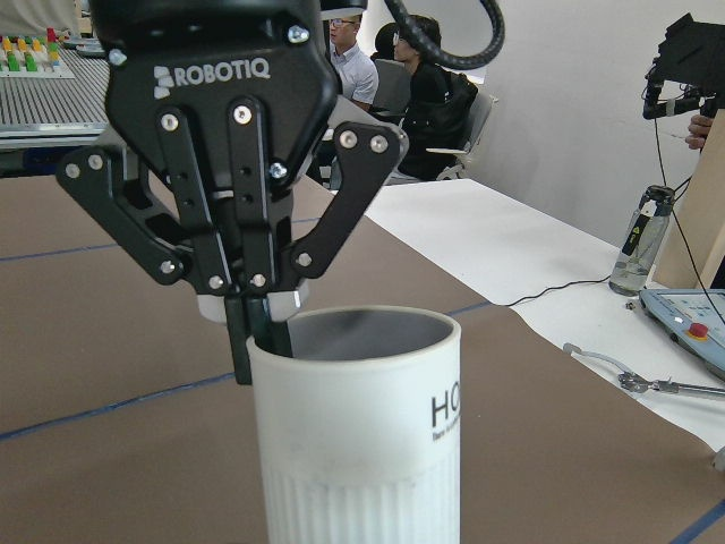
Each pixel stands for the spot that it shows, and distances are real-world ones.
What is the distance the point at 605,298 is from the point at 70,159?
1123 millimetres

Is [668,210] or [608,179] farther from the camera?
[608,179]

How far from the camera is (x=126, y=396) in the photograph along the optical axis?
1.894 feet

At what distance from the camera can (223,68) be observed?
0.189m

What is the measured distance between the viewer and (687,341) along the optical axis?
94.5 cm

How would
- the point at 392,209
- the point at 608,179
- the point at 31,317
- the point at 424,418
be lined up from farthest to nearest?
the point at 608,179 → the point at 392,209 → the point at 31,317 → the point at 424,418

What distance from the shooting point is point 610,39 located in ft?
8.184

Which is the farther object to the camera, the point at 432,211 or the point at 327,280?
the point at 432,211

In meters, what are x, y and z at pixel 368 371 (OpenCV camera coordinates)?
(0.002, 0.033, 0.173)

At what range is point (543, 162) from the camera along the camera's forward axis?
2920 mm

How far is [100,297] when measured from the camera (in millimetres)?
746

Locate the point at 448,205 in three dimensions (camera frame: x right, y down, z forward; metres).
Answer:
(0.249, -0.191, 1.551)

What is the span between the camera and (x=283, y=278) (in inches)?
8.14

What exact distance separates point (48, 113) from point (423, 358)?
1.642 meters

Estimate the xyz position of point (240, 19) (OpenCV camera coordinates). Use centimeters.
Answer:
(-4.3, -8.7, 18.1)

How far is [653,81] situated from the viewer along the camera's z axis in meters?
1.179

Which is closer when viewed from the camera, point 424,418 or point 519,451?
point 424,418

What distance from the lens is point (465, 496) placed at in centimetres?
50.1

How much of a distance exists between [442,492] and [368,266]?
72.9cm

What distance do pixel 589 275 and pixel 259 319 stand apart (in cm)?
115.4

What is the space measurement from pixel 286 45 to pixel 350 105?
0.030 meters

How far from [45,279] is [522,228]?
1143mm

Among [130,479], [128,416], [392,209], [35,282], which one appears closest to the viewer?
[130,479]
